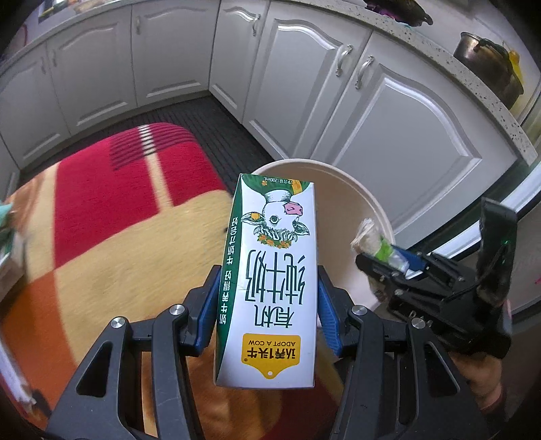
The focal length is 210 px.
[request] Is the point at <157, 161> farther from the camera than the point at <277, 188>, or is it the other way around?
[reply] The point at <157, 161>.
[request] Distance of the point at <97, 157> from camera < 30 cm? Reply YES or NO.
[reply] YES.
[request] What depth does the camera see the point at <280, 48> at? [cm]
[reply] 55.3 cm.
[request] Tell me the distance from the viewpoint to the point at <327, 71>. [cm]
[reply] 47.4 cm.
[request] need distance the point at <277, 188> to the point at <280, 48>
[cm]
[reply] 73.5 cm.
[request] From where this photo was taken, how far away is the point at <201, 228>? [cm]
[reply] 16.8 cm.
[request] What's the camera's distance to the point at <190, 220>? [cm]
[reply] 17.0 cm.
